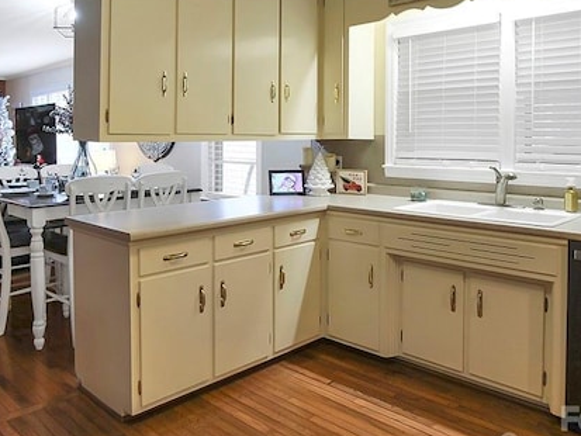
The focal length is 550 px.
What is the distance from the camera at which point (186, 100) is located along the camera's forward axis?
9.70 feet

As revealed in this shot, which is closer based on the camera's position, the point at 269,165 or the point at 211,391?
the point at 211,391

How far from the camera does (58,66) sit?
304 inches

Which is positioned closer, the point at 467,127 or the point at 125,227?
the point at 125,227

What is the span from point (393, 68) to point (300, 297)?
167 cm

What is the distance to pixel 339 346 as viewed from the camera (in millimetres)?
3474

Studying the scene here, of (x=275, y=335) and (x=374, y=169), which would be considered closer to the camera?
(x=275, y=335)

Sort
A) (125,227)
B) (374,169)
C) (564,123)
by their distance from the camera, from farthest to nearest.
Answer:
(374,169) > (564,123) > (125,227)

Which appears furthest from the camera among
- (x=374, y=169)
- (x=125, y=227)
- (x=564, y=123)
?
(x=374, y=169)

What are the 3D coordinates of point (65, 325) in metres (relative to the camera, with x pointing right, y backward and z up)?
(-1.58, -3.82, -0.75)

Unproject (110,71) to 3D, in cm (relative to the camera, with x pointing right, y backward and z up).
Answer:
(-87, -258, 71)

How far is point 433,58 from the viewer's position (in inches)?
139

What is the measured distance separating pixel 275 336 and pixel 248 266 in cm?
48

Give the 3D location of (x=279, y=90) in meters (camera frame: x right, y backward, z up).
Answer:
(-0.07, -3.53, 0.82)

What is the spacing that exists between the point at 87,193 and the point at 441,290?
2.15 metres

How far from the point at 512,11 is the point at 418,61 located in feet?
2.11

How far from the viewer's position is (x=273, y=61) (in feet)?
11.4

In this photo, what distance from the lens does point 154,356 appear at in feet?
8.27

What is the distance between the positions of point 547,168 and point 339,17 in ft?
5.27

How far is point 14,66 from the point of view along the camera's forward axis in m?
7.93

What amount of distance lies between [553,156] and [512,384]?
1250 mm

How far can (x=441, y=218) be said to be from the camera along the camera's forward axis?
9.35 feet

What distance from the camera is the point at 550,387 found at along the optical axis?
262cm
